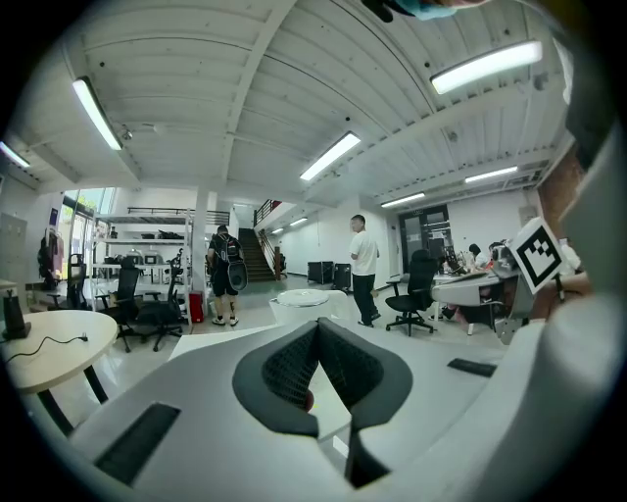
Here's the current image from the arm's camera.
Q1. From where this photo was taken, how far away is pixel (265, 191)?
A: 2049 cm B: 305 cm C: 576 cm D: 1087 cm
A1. B: 305 cm

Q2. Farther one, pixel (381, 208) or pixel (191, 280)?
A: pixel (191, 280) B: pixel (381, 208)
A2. B: pixel (381, 208)

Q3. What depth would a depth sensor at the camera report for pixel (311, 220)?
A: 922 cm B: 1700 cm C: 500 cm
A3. C: 500 cm

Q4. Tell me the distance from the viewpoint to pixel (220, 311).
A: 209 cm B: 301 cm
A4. A: 209 cm

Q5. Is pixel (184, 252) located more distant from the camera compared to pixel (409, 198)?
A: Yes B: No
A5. B: No

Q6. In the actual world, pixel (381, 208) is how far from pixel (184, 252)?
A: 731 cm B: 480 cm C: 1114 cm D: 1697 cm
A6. B: 480 cm

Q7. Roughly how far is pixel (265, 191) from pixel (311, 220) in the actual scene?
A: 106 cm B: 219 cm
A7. B: 219 cm

